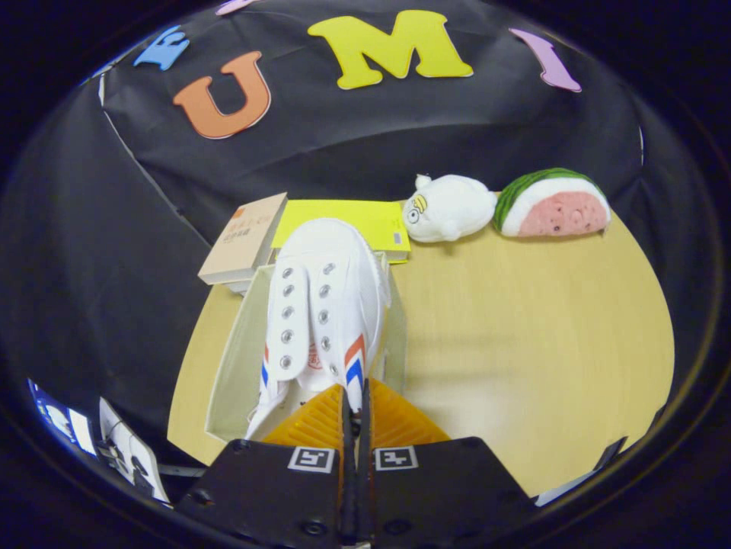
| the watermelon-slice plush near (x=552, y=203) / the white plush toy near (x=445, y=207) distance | 8.6 in. |
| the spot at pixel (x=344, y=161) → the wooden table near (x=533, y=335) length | 25.8 in. |
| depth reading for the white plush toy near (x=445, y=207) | 16.4 in. |
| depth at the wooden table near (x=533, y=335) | 12.3 in. |
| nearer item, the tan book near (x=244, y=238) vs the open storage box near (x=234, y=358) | The open storage box. |
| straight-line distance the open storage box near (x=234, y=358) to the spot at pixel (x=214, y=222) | 30.3 in. |
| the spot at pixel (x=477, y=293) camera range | 15.7 in. |
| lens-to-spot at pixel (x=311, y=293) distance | 6.1 in. |
